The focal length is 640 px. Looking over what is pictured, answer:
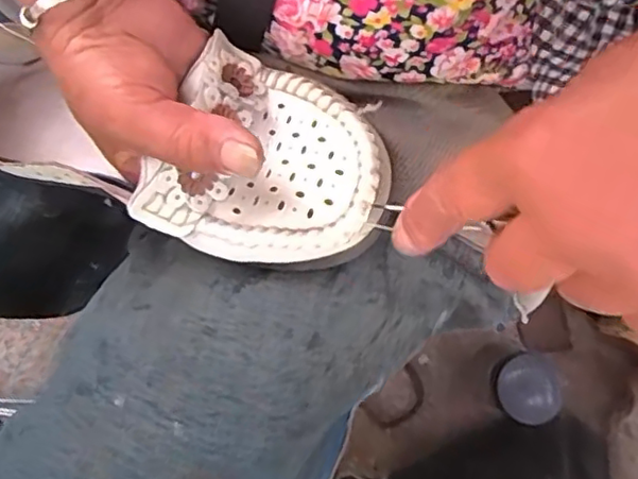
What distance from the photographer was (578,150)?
6.98 inches

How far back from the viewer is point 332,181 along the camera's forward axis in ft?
0.86

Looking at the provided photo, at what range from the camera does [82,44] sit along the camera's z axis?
245 millimetres

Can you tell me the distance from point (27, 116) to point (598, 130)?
27.3cm

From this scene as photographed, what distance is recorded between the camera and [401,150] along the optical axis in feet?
0.97

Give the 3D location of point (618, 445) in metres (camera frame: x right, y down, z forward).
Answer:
(0.284, 0.192, 0.674)

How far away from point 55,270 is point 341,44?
0.27 metres

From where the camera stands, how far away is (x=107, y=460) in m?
0.26

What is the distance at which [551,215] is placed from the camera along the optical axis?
18.3 cm

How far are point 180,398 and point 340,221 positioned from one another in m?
0.10

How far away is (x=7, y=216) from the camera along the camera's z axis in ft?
1.22

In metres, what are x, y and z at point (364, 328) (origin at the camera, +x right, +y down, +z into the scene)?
(0.018, 0.037, 0.286)

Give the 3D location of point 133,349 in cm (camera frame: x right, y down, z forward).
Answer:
(-8.1, 4.7, 28.1)

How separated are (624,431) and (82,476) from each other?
0.56 m

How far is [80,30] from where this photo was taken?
0.809 ft

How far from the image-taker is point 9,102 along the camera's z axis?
1.054 feet

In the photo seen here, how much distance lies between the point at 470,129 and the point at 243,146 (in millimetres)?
114
